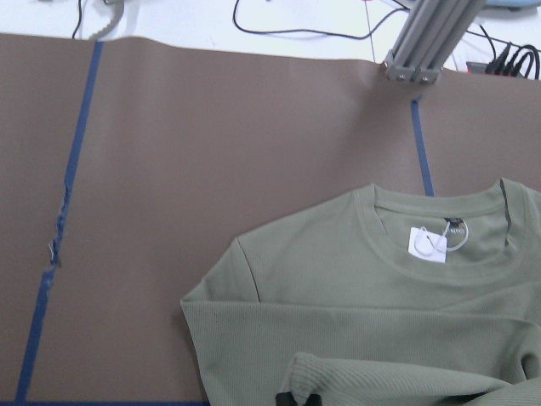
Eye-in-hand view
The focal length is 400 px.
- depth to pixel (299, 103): 0.492 m.
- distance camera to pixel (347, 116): 0.492 m.
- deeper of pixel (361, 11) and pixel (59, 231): Pixel (361, 11).
